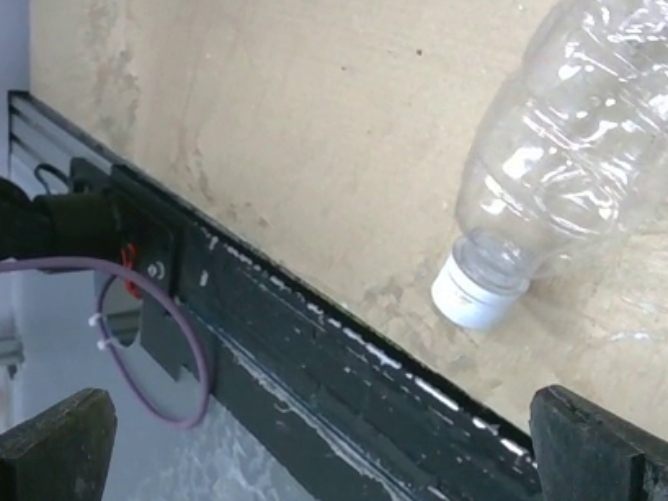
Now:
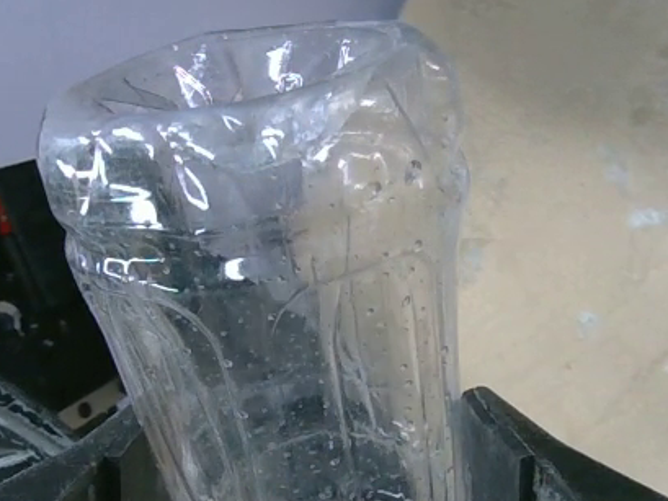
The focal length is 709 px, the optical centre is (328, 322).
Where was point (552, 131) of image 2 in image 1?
out of view
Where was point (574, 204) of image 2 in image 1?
out of view
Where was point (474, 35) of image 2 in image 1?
out of view
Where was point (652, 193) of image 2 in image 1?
out of view
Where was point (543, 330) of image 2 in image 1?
out of view
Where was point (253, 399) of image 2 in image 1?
out of view
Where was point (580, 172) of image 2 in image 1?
out of view
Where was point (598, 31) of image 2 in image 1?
out of view
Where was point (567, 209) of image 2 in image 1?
out of view
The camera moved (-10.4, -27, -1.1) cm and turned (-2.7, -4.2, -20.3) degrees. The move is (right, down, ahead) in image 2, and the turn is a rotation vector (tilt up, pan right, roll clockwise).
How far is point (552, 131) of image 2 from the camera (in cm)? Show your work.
Match in image 1: out of view, so can't triangulate
Estimated depth: about 46.4 cm
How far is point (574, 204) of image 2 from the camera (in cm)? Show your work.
Match in image 1: out of view, so can't triangulate
Estimated depth: about 44.5 cm
